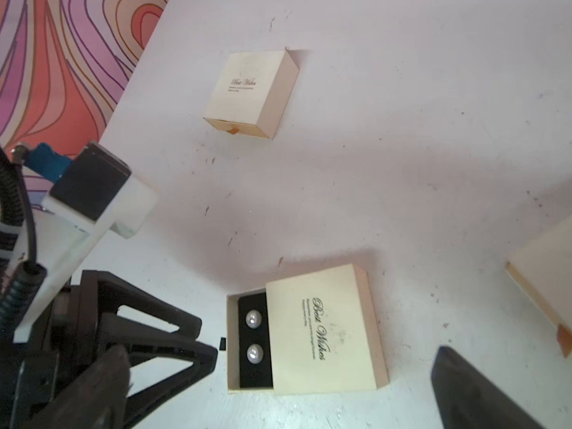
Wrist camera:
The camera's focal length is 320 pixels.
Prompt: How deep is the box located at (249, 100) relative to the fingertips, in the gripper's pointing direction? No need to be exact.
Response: Along the tool axis, the box located at (249, 100) sits beyond the tool tip by 31 centimeters.

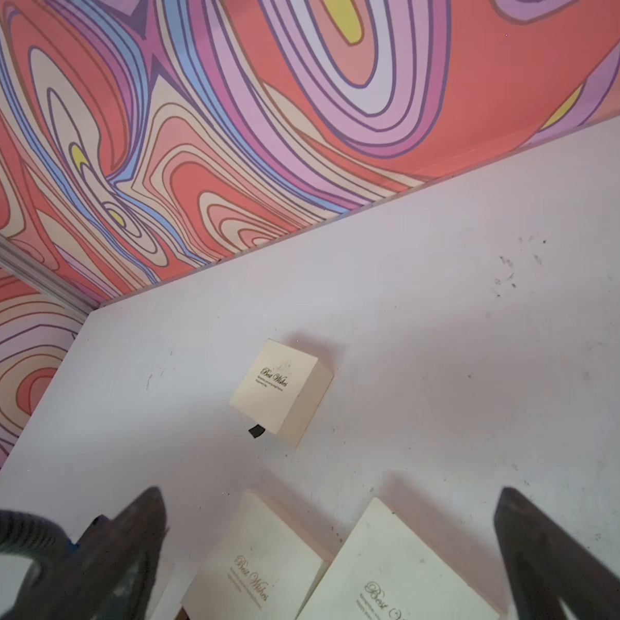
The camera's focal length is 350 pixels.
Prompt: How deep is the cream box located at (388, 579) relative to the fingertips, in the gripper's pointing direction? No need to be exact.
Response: Along the tool axis, the cream box located at (388, 579) sits beyond the tool tip by 6 centimeters.

